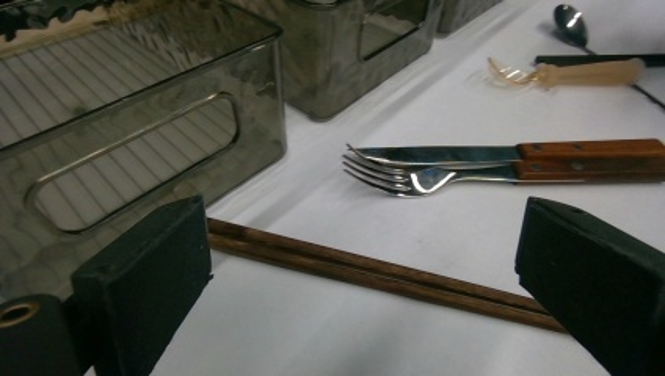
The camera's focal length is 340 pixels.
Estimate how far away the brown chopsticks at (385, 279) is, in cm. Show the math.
Physical size: about 1.3 cm
Endpoints: (383, 291), (390, 263)
Size in the image = sqrt((390 - 383)^2 + (291 - 263)^2) = 29 px
Depth = focal length * physical size / size in the image = 340 * 1.3 / 29 = 15.2 cm
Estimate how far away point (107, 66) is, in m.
0.266
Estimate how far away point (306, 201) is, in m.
0.191
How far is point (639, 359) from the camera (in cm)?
6.2
